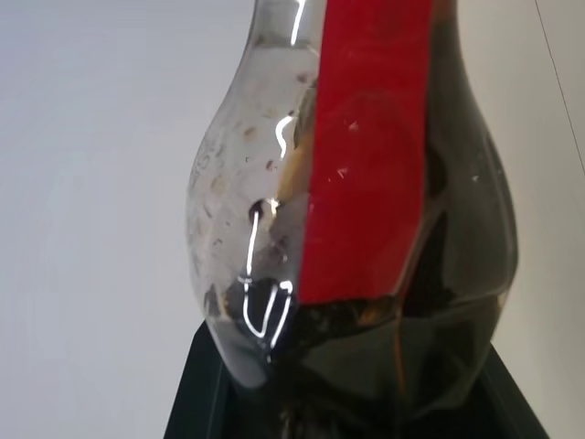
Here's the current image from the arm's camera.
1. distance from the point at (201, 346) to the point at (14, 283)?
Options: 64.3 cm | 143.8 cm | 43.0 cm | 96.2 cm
43.0 cm
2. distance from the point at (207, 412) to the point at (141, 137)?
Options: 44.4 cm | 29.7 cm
44.4 cm
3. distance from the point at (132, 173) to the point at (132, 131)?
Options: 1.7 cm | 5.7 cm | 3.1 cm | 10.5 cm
5.7 cm
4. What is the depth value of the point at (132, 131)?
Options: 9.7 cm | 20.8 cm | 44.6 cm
44.6 cm
